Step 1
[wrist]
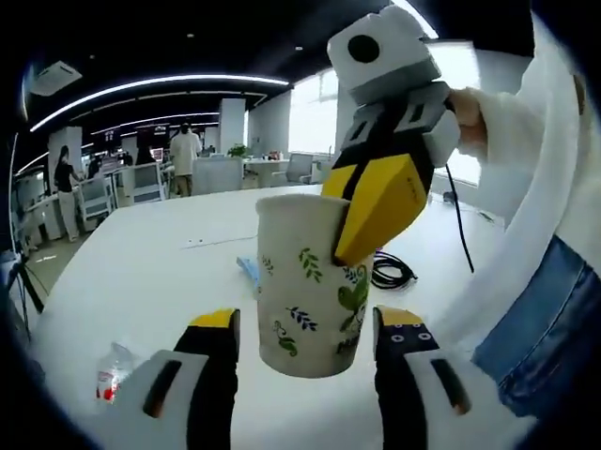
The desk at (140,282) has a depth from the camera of 0.30 metres.
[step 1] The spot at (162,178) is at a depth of 2.06 metres.
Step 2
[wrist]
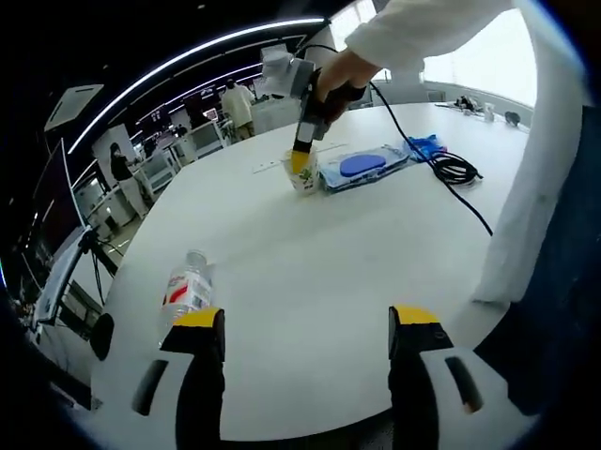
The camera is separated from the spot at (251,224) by 0.35 metres.
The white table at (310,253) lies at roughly 0.26 metres from the camera.
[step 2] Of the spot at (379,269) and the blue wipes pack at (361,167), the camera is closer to the spot at (379,269).
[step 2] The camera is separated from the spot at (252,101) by 2.40 metres.
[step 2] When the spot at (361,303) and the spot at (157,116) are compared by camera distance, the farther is the spot at (157,116).
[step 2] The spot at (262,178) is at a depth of 0.50 metres.
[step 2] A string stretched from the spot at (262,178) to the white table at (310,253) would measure 0.31 metres.
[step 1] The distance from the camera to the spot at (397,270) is 0.42 metres.
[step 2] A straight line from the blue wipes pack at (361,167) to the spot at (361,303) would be 0.28 metres long.
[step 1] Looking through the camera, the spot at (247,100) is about 5.29 metres away.
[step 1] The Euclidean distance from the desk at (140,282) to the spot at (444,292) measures 0.66 metres.
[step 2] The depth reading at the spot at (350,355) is 0.15 metres.
